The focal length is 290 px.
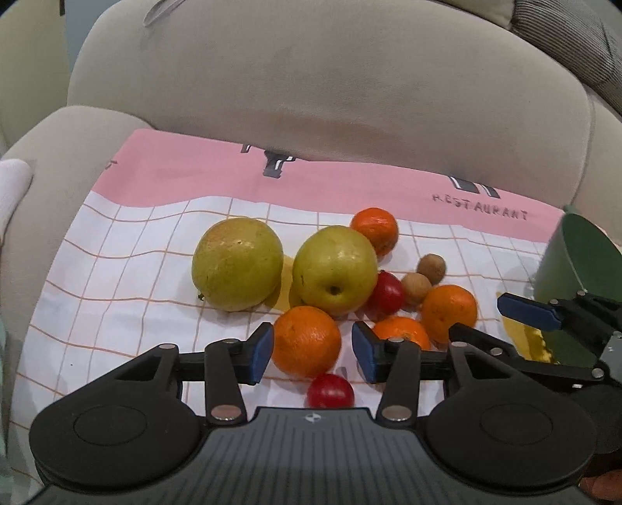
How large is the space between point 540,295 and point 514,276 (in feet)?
0.19

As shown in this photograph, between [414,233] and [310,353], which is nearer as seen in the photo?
[310,353]

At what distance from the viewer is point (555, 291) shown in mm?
178

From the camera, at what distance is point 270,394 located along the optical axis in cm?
17.2

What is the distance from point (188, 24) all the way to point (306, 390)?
0.46 meters

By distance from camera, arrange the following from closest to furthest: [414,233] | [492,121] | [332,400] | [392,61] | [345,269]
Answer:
[332,400] → [345,269] → [414,233] → [392,61] → [492,121]

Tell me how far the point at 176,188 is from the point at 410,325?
27.6 centimetres

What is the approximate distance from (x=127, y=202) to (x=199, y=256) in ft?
0.61

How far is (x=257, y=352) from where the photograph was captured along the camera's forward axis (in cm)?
10.7

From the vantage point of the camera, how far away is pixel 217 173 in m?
0.31

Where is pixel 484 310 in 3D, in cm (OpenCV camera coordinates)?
(15.5, 4.7, 22.5)

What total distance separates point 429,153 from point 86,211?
44.4cm

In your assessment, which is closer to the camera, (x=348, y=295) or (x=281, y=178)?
(x=348, y=295)

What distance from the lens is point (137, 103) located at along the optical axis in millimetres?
340

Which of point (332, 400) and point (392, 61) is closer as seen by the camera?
point (332, 400)

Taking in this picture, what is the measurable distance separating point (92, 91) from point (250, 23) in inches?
11.51

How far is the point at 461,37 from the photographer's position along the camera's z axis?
0.921ft

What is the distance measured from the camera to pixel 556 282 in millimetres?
177

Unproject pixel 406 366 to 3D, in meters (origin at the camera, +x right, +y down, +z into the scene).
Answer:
(0.029, 0.034, 0.083)

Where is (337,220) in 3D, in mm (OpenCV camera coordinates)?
(24, -38, 281)

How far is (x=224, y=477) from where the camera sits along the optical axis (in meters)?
0.04

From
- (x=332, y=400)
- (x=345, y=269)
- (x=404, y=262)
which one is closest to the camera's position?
(x=332, y=400)

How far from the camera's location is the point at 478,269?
0.843 ft
